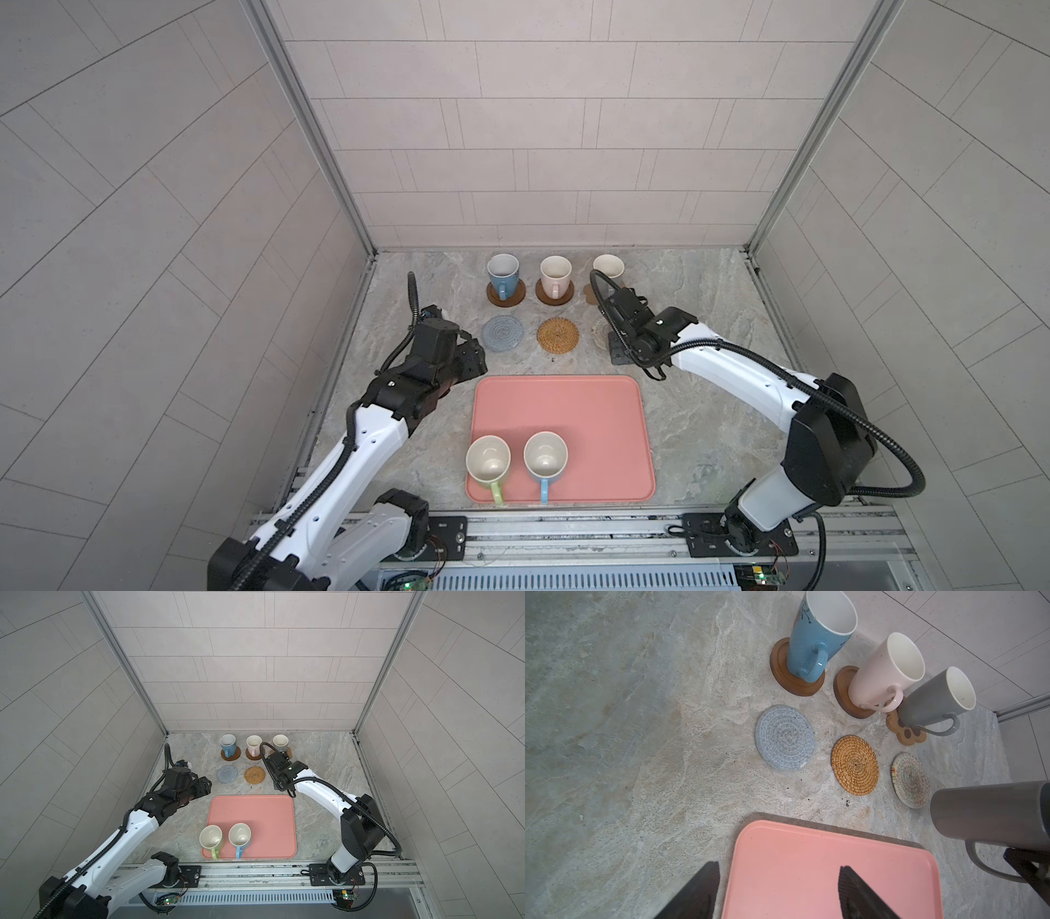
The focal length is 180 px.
To reach the dark grey mug at (x=990, y=815), the hand has to go right.
The dark grey mug at (x=990, y=815) lies ahead of the gripper tips, along the gripper axis, by 0.122 m.
